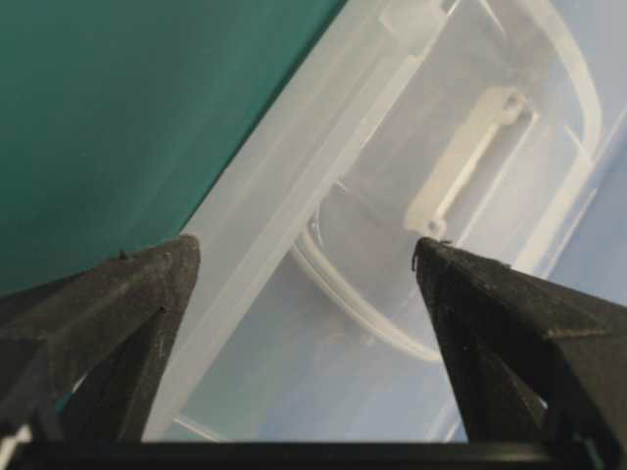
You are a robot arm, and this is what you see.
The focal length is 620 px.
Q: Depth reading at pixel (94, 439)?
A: 12.2 cm
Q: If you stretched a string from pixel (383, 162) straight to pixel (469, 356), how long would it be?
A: 10.4 cm
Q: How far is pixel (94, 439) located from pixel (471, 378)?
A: 7.8 cm
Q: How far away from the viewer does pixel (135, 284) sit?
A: 12.3 cm
